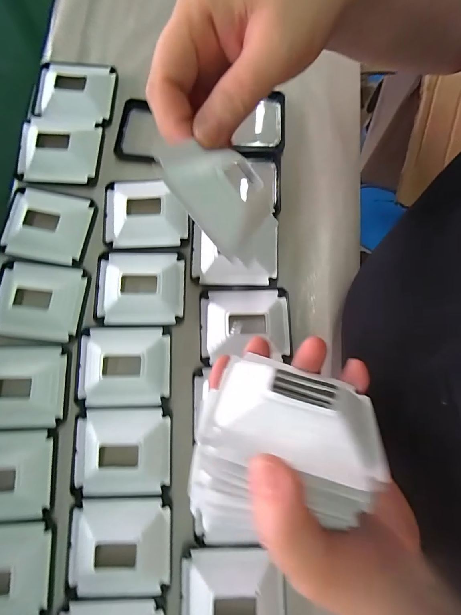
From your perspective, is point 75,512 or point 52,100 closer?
point 75,512

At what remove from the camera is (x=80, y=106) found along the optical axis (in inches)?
12.24

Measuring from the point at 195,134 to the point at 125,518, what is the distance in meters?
0.272

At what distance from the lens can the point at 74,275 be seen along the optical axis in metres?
0.284

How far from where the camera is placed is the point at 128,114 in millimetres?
318

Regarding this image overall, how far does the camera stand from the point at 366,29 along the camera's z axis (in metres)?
0.196

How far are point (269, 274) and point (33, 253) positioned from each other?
21.8cm

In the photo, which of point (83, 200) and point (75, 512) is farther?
point (83, 200)

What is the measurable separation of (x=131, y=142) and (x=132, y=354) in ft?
0.693

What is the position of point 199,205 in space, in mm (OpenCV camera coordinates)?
(-14, -44, 136)

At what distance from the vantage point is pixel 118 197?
29.6 centimetres

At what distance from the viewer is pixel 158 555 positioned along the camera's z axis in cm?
23.9

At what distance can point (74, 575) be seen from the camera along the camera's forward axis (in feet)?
0.789

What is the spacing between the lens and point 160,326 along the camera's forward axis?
0.279m

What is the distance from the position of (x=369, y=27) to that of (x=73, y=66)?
283mm

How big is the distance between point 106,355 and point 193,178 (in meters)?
0.180

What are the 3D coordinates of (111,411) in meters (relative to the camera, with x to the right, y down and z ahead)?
(-0.099, 0.086, 0.261)

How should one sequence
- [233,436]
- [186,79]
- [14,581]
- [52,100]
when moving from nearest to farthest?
1. [233,436]
2. [186,79]
3. [14,581]
4. [52,100]

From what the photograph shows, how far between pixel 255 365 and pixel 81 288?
0.639 ft

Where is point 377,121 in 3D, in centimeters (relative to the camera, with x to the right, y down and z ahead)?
(25.0, -31.5, 53.3)

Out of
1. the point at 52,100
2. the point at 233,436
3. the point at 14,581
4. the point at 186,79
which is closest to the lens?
the point at 233,436

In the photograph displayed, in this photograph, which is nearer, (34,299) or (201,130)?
(201,130)

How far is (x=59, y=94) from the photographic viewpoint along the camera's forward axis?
30.6 centimetres
